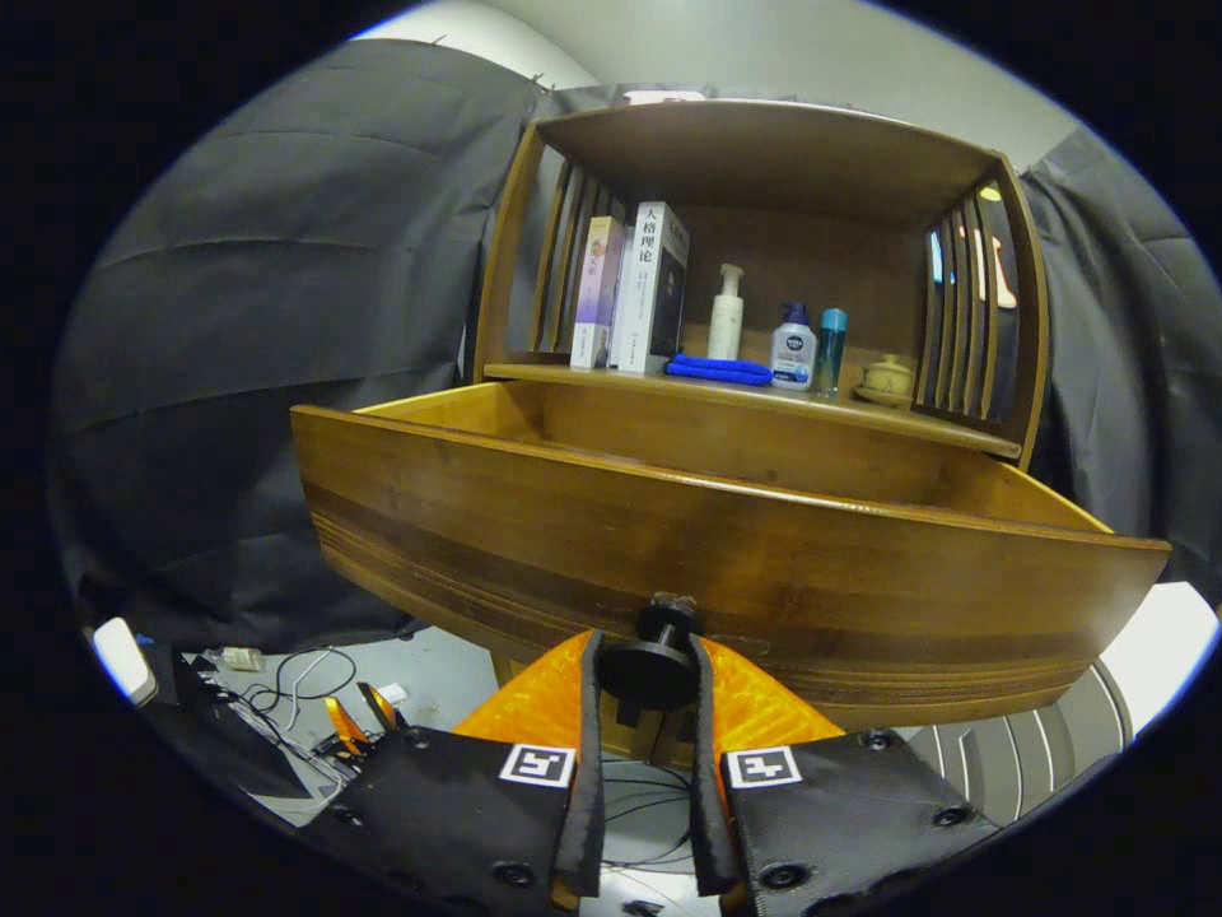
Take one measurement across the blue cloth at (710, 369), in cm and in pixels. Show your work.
True size ≈ 13.5 cm
Edge pixels: (669, 364), (772, 377)
Size in pixels = √((772 - 669)² + (377 - 364)²) = 104 px
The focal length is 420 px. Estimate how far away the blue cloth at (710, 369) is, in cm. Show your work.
Depth = focal length × true size / size in pixels = 420 × 13.5 / 104 = 54.5 cm
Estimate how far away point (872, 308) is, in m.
0.57
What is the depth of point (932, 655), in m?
0.14
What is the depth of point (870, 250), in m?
0.54
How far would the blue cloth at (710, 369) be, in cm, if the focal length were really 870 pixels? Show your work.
Depth = focal length × true size / size in pixels = 870 × 13.5 / 104 = 112.9 cm
